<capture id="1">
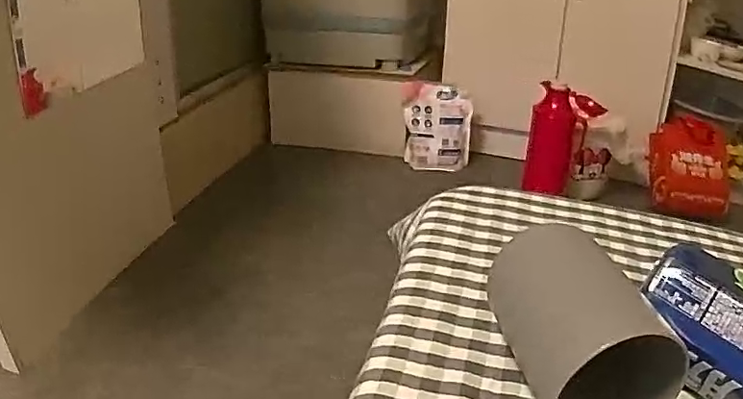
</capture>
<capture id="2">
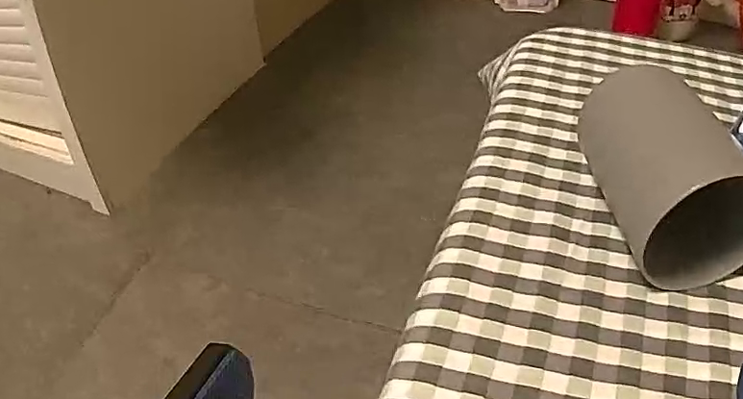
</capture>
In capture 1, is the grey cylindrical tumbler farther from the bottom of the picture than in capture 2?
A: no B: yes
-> A
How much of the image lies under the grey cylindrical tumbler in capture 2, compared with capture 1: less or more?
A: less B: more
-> B
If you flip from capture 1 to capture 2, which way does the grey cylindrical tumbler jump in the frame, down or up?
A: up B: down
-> A
